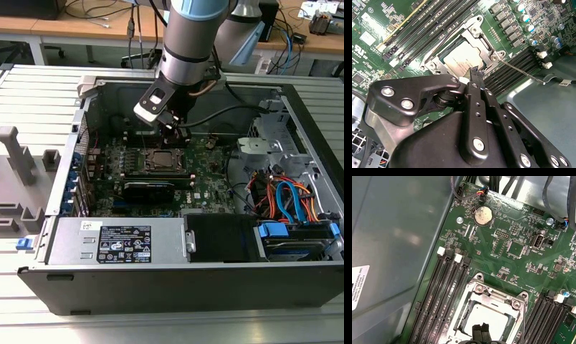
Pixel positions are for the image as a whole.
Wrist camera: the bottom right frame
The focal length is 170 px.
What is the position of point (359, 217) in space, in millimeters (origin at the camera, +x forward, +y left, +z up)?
(77, 49, 20)

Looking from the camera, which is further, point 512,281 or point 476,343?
point 512,281

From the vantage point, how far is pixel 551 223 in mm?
177

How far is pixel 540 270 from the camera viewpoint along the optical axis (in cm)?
18.2

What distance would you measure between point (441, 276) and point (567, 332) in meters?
0.146

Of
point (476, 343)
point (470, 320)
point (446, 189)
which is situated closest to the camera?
point (476, 343)

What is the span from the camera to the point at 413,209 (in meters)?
0.122

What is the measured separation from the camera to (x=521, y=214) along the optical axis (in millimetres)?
182

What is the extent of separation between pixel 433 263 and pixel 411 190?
0.331ft

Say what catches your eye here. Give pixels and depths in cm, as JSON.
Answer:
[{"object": "white rectangular sticker", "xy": [352, 291], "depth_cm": 9.3}, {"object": "grey metal case wall", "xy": [398, 222], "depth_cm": 11.1}]

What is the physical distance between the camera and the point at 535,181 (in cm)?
19.2

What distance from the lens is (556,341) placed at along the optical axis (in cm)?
17.1

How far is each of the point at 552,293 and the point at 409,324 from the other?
0.564 feet

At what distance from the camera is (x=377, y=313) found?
13.2 centimetres

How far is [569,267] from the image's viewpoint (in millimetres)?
178

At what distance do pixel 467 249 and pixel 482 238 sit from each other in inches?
0.85

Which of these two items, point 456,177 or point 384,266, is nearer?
point 384,266

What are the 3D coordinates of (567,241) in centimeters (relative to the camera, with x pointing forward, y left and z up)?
(17.7, -11.4, 2.1)
